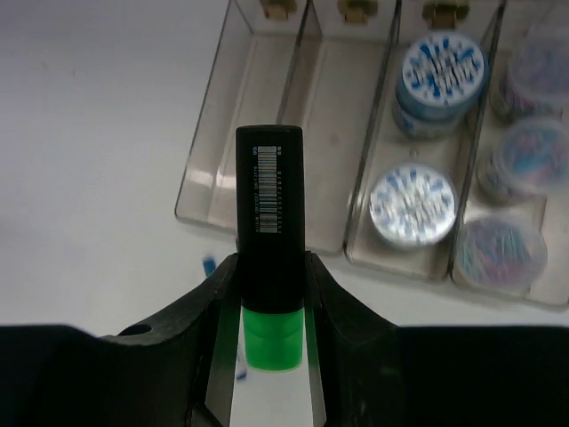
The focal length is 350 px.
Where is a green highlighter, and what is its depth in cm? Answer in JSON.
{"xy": [269, 175], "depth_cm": 12.3}
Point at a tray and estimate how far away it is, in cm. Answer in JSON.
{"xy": [451, 153], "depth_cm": 31.9}
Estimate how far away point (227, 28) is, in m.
0.340
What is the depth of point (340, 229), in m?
0.337
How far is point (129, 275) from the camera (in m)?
0.386
